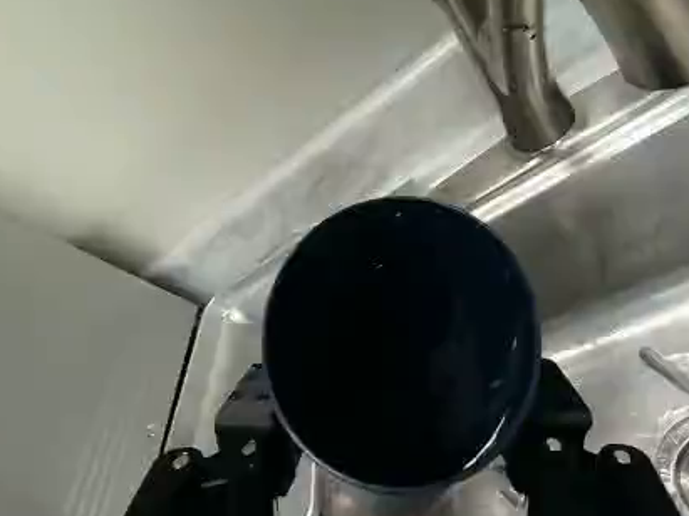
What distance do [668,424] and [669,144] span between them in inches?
10.18

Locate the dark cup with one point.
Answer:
[401,340]

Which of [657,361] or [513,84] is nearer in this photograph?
[513,84]

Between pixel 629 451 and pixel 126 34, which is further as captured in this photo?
pixel 126 34

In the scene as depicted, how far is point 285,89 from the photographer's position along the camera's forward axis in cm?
42.6

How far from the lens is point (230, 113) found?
1.467 feet

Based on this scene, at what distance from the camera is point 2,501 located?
341 millimetres

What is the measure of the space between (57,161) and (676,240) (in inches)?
25.76

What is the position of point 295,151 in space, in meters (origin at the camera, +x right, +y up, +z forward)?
(-0.053, 0.120, 0.471)

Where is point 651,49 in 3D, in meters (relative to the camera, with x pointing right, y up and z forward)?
(0.083, 0.057, 0.100)

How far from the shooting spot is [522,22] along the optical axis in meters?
0.211

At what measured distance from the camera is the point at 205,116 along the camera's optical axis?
451mm

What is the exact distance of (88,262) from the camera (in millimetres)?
494

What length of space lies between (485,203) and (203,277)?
407 mm

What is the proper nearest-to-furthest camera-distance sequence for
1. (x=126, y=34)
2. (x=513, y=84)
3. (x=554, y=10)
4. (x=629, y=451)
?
(x=629, y=451)
(x=513, y=84)
(x=554, y=10)
(x=126, y=34)

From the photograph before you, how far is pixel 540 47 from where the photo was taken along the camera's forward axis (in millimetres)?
236

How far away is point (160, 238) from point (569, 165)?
509 millimetres

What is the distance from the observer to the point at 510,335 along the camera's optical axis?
11.3cm
